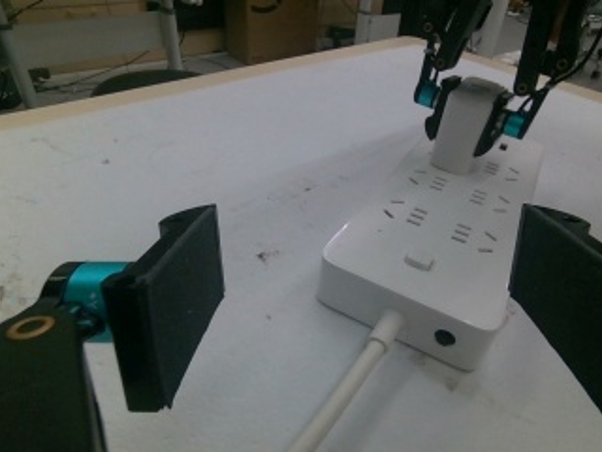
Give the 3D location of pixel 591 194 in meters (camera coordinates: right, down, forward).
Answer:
(0.234, -0.025, 0.310)

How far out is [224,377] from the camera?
0.568ft

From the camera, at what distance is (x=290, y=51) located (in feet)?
10.574

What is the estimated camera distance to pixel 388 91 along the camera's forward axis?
0.472 m

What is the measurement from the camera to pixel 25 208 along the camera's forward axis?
260 millimetres

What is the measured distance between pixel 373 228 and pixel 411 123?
0.756 feet

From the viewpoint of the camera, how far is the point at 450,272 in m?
0.184

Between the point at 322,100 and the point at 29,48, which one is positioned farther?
the point at 29,48

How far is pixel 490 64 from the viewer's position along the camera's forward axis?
62.0 centimetres

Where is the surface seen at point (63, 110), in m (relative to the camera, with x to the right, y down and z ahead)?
(-0.214, -0.105, 0.381)

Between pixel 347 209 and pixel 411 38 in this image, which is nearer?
pixel 347 209

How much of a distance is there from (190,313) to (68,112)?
365 mm

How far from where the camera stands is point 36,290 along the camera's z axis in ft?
0.679

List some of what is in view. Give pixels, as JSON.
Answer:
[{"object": "cord", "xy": [347, 390]}]

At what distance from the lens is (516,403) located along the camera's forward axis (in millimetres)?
164

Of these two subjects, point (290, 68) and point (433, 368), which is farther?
point (290, 68)

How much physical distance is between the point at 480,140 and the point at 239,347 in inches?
7.34

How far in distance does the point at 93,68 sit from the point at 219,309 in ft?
9.099
